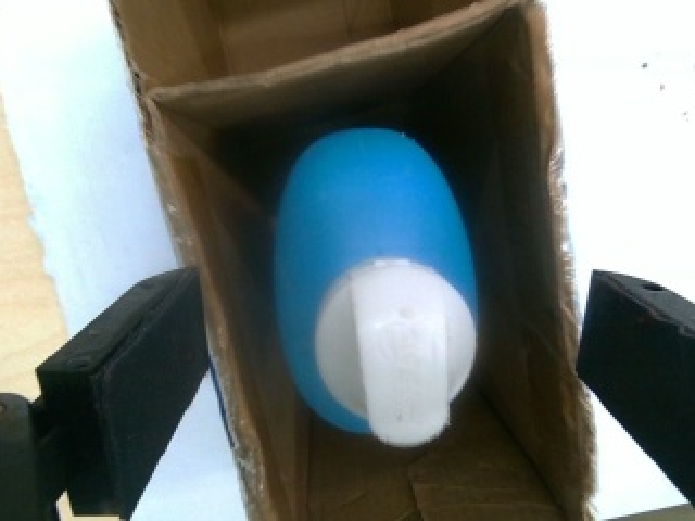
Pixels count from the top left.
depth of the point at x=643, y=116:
290 millimeters.
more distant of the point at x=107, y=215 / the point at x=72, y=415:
The point at x=107, y=215.
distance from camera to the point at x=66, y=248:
291 millimeters.
